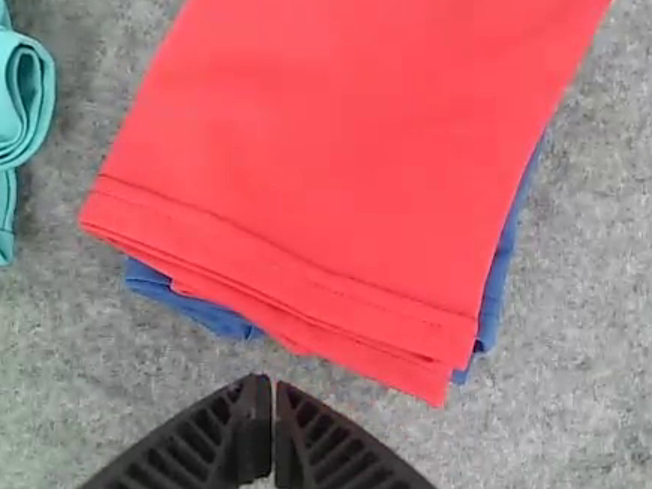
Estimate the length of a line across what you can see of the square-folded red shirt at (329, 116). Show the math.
Actual size ≈ 13.0 cm
Endpoints: (158, 48), (515, 190)
Apparent size = sqrt((515 - 158)^2 + (190 - 48)^2) = 384 px
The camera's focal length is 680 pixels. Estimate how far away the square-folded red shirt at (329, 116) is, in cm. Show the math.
Depth = focal length * actual size / apparent size = 680 * 13.0 / 384 = 23.0 cm
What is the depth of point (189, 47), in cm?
23.0
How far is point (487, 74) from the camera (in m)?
0.236
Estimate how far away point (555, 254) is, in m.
0.303
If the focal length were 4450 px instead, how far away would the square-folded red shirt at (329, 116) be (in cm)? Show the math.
Depth = focal length * actual size / apparent size = 4450 * 13.0 / 384 = 150.7 cm
